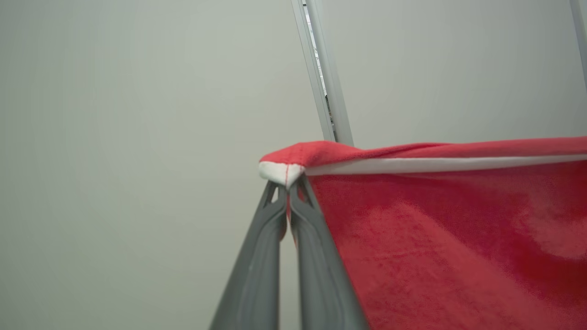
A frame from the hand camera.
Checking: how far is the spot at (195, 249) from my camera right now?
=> 43.7 cm
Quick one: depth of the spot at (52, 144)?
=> 38.8 cm
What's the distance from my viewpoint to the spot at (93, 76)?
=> 39.2 cm
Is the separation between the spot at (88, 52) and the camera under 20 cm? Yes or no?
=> no
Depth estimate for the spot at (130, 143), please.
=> 40.7 cm
